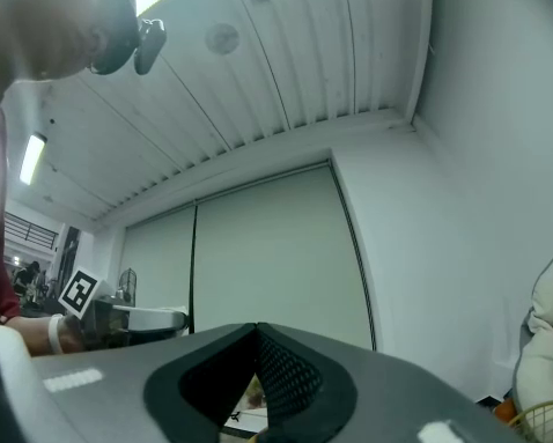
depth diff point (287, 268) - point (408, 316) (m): 0.57
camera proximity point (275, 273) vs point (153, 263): point (275, 273)
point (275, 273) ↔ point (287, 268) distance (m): 0.11
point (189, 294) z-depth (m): 1.65
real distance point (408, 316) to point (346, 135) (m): 1.74
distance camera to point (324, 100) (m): 1.58
